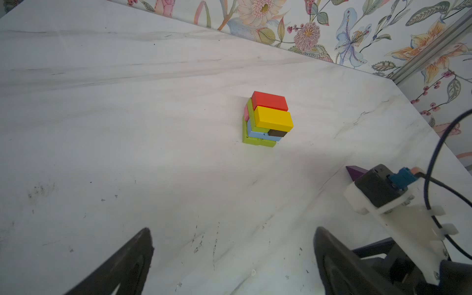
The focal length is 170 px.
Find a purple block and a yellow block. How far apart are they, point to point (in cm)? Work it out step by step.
Purple block: pixel (356, 171), depth ≈ 32.1 cm
Yellow block: pixel (274, 119), depth ≈ 26.4 cm
Offset across the image ≈ 19.5 cm
Depth offset = 32.1 - 26.4 = 5.7 cm
Total distance = √(offset across the image² + depth offset²) = √(19.5² + 5.7²) = 20.3 cm
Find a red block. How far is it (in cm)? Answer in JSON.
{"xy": [264, 99], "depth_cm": 28.2}
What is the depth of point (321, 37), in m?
0.573
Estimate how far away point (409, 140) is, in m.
0.466
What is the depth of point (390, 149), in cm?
41.8
